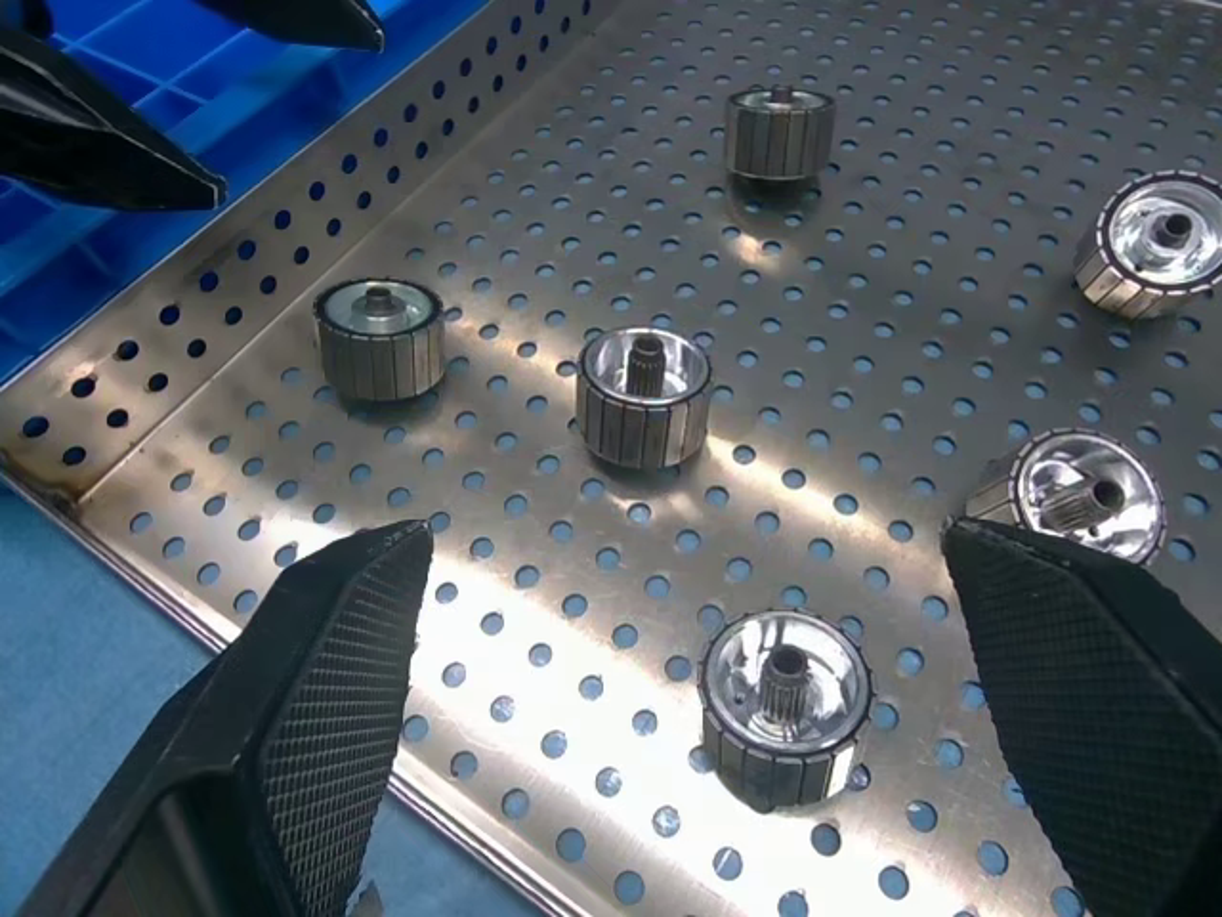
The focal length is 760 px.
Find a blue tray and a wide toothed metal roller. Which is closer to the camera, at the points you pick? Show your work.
Blue tray: pixel (239, 96), depth ≈ 23.2 cm
Wide toothed metal roller: pixel (783, 125), depth ≈ 26.7 cm
Compare the depths: 23.2 < 26.7
Closer: blue tray
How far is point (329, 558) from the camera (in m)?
0.085
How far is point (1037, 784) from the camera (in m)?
0.081
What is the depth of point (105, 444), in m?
0.233
